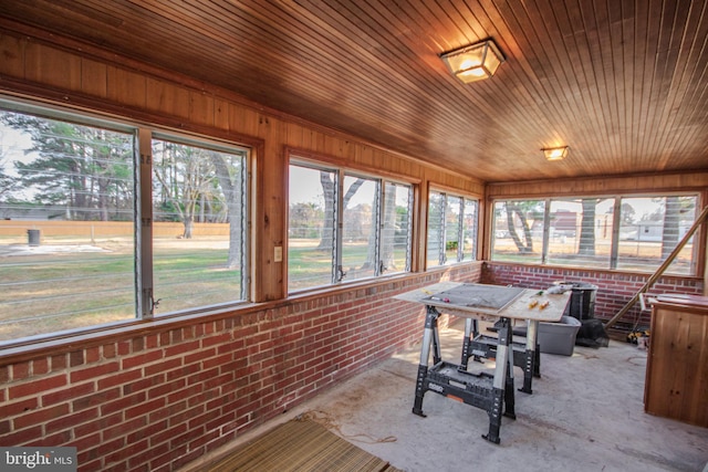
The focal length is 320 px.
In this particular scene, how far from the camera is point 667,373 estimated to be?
9.25 ft

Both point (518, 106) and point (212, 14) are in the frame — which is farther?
point (518, 106)

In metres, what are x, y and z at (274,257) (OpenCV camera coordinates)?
(-0.66, 0.18, 2.72)

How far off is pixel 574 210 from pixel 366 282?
4398 millimetres

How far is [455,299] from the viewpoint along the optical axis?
9.30ft

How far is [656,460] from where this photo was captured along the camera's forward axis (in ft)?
7.52

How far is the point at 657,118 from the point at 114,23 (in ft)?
12.8

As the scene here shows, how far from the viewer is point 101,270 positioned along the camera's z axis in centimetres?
193

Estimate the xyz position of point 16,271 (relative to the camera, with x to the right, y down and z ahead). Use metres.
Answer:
(-1.74, 0.18, 1.67)

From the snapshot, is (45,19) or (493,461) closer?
(45,19)

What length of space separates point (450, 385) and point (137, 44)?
10.2ft

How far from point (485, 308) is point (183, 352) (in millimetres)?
2198

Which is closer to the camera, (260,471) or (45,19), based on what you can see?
(45,19)

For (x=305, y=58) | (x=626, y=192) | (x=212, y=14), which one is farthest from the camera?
(x=626, y=192)

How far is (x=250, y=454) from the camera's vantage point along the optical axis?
89.1 inches

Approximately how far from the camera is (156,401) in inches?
79.4

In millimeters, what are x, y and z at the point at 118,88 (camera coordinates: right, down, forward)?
(-1341, -839, 1852)

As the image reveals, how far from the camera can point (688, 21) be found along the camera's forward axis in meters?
1.46

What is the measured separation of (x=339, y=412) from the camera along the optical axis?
2.80 m

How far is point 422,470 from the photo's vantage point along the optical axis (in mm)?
2174

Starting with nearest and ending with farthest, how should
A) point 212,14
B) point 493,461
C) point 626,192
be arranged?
point 212,14 < point 493,461 < point 626,192

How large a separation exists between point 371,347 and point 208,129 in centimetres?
278

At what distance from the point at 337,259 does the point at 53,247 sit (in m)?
2.23
